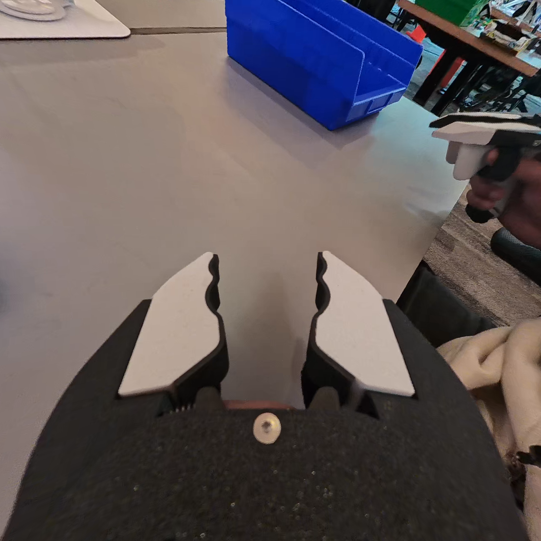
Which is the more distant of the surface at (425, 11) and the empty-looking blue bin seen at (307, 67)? I'd go with the surface at (425, 11).
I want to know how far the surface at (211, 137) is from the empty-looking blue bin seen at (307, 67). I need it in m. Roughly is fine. 0.19 m or so.
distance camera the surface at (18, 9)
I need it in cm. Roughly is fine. The depth is 32 cm.
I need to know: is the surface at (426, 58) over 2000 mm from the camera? Yes
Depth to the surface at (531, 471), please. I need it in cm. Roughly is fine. About 16 cm.
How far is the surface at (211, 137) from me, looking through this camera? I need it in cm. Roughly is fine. Approximately 29 cm.
